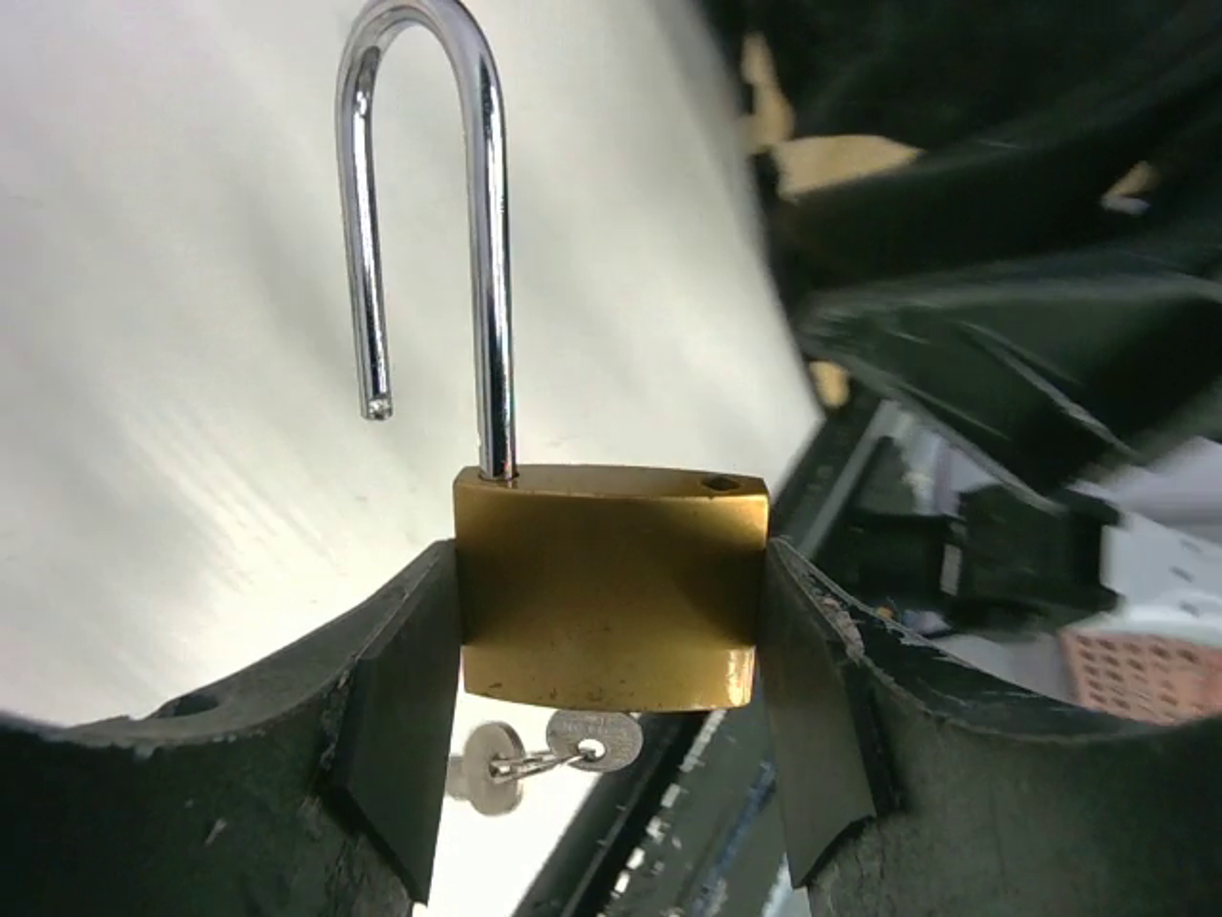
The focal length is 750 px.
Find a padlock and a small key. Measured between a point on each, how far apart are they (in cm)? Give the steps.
Padlock: pixel (608, 577), depth ≈ 12.8 cm
Small key: pixel (604, 744), depth ≈ 15.3 cm
Offset across the image ≈ 3.8 cm
Depth offset = 15.3 − 12.8 = 2.5 cm
Distance = √(offset across the image² + depth offset²) = √(3.8² + 2.5²) = 4.5 cm
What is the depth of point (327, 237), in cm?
26.2
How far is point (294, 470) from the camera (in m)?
0.25
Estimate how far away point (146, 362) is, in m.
0.22
